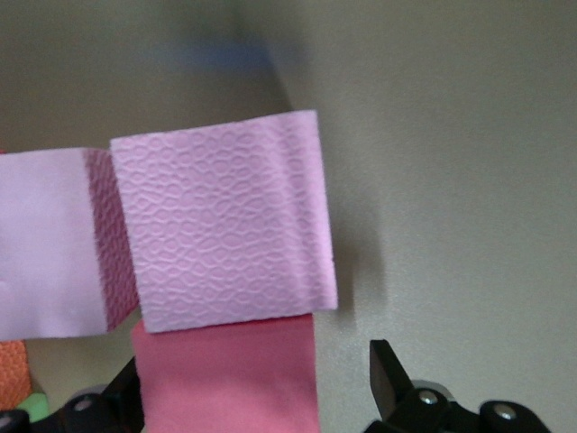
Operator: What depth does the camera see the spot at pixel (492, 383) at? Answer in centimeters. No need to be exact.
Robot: Looks like 18 centimeters.
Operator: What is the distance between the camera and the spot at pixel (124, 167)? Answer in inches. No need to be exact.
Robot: The depth is 4 inches.
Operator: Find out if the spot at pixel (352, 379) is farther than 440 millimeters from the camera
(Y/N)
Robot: N
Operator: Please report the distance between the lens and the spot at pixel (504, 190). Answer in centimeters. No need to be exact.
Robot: Around 17 centimeters.
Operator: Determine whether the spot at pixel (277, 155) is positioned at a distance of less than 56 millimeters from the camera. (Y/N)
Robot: N
